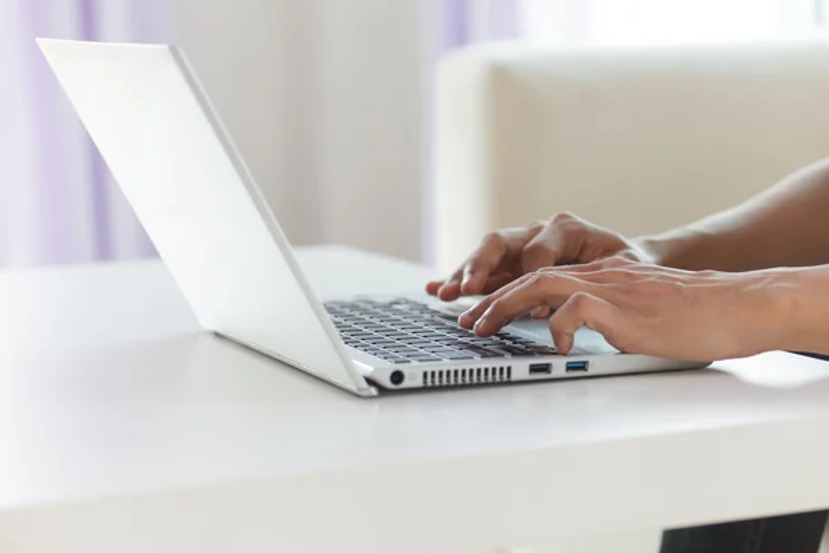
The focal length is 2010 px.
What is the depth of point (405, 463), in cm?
92.6
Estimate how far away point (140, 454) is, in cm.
94.4
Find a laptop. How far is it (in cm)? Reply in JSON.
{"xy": [260, 256], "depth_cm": 107.3}
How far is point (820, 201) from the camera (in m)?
1.500
